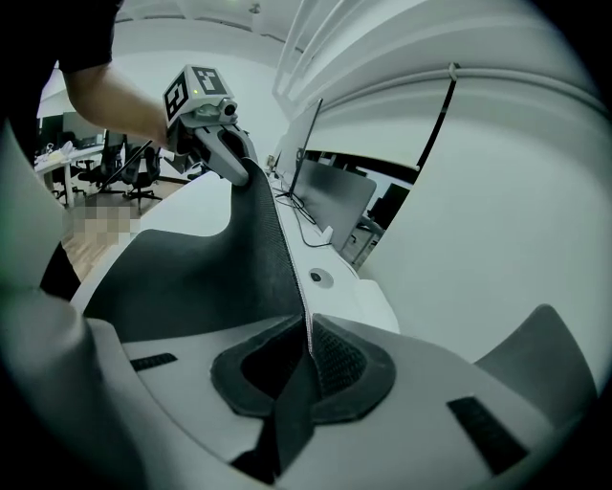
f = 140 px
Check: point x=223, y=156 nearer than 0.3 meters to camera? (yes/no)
yes
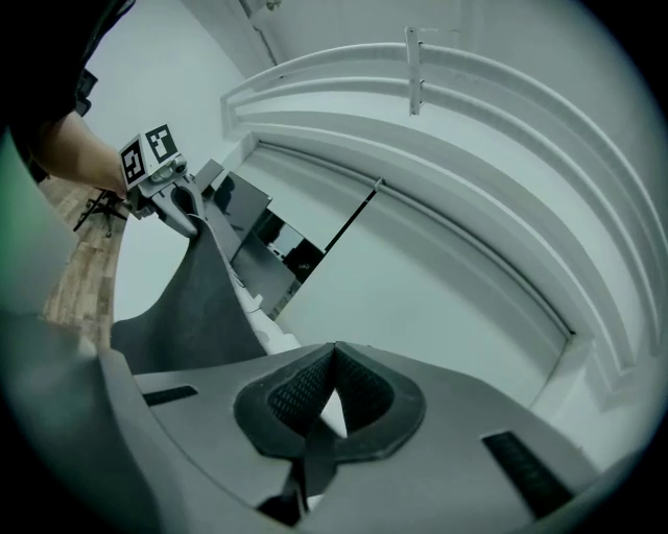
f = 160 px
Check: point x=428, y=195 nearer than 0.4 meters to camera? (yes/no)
no
